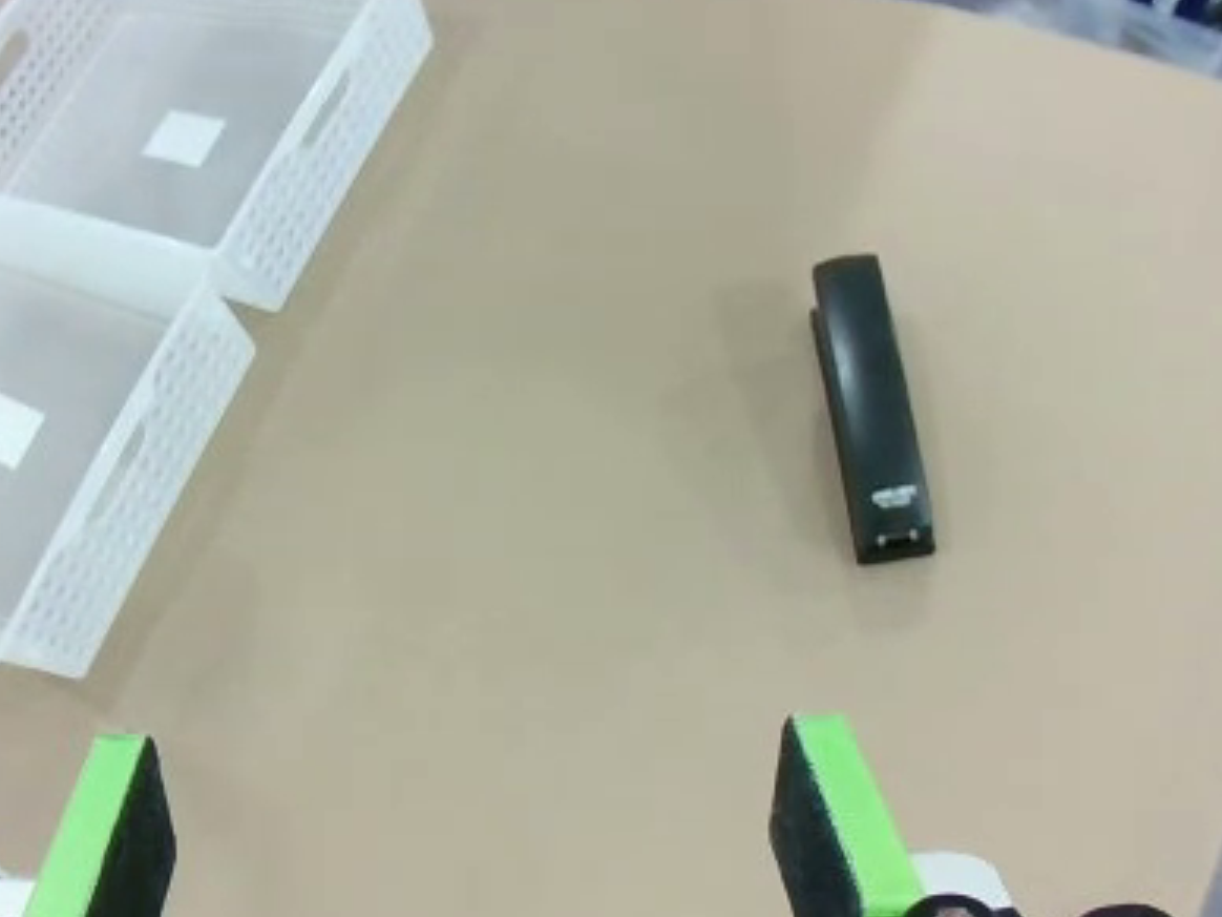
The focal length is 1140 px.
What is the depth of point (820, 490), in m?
0.46
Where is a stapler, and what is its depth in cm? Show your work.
Position in the image: (870, 411)
Endpoints: (841, 256), (898, 559)
Span in the image = √((898 - 841)² + (559 - 256)²) = 308 px
Actual span ≈ 12.2 cm
Depth = focal length · actual span / span in the image = 1140 · 12.2 / 308 = 45.2 cm
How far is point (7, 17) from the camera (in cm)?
68.6
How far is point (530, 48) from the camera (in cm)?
61.3
